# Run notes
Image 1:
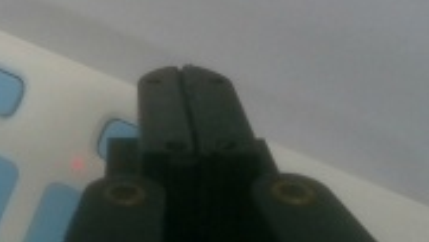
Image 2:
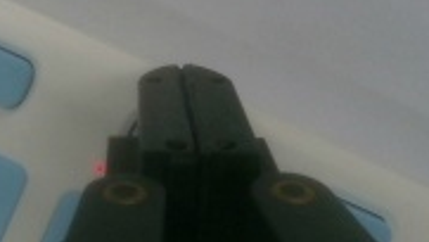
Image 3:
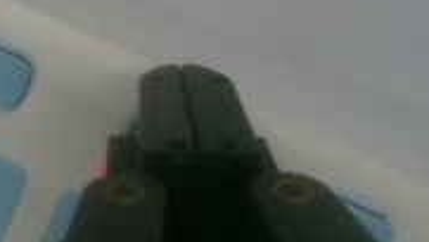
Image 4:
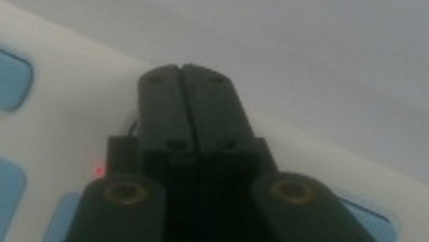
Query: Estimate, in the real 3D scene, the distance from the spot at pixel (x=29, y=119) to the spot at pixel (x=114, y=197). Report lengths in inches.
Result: A straight line from the spot at pixel (x=29, y=119) to the spot at pixel (x=114, y=197) would be 1.9 inches long.
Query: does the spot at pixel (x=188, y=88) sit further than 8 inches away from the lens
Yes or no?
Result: No
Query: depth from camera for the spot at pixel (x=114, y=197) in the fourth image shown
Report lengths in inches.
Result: The estimated depth of the spot at pixel (x=114, y=197) in the fourth image shown from the camera is 2.8 inches.
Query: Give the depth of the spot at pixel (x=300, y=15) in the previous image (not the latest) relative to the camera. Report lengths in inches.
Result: The scene depth at the spot at pixel (x=300, y=15) in the previous image (not the latest) is 5.6 inches.
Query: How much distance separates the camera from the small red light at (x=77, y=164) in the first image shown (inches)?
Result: Along the camera's viewing axis, the small red light at (x=77, y=164) in the first image shown is 5.3 inches out.
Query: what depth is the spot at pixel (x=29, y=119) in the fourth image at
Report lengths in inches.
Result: The z-distance from the camera to the spot at pixel (x=29, y=119) in the fourth image is 4.2 inches.
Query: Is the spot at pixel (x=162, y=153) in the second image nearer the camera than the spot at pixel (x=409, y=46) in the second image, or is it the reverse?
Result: In the depth comparison of the spot at pixel (x=162, y=153) in the second image and the spot at pixel (x=409, y=46) in the second image, the closer one is the spot at pixel (x=162, y=153) in the second image.
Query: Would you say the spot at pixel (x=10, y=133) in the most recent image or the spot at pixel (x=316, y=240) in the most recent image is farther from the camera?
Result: From the camera's viewpoint, the farther of the spot at pixel (x=10, y=133) in the most recent image and the spot at pixel (x=316, y=240) in the most recent image is the spot at pixel (x=10, y=133) in the most recent image.
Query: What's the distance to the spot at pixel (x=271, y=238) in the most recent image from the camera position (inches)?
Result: Looking through the camera, the spot at pixel (x=271, y=238) in the most recent image is about 2.6 inches away.
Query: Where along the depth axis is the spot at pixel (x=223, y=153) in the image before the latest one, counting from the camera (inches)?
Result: The spot at pixel (x=223, y=153) in the image before the latest one is at a depth of 3.0 inches.
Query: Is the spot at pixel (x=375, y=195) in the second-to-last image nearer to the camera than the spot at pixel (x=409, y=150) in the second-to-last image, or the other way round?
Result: Weighing the spot at pixel (x=409, y=150) in the second-to-last image against the spot at pixel (x=375, y=195) in the second-to-last image for camera distance, the nearer is the spot at pixel (x=375, y=195) in the second-to-last image.
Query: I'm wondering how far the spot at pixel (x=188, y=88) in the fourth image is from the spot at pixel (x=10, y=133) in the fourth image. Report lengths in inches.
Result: The straight-line distance between the spot at pixel (x=10, y=133) in the fourth image and the spot at pixel (x=188, y=88) in the fourth image is 1.7 inches.
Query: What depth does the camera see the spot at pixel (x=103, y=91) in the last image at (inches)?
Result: From where the picture was taken, the spot at pixel (x=103, y=91) in the last image is about 4.3 inches away.
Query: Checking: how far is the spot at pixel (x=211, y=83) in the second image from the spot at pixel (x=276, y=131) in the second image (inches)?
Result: The spot at pixel (x=276, y=131) in the second image lies at a distance from the spot at pixel (x=211, y=83) in the second image of about 1.0 inches.
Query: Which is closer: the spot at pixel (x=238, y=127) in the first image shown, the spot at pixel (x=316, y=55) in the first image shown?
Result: Between the spot at pixel (x=316, y=55) in the first image shown and the spot at pixel (x=238, y=127) in the first image shown, the nearer to the camera turns out to be the spot at pixel (x=238, y=127) in the first image shown.
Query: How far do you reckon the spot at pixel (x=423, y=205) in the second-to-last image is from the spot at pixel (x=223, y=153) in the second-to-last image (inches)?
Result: distance from the spot at pixel (x=423, y=205) in the second-to-last image to the spot at pixel (x=223, y=153) in the second-to-last image is roughly 2.5 inches
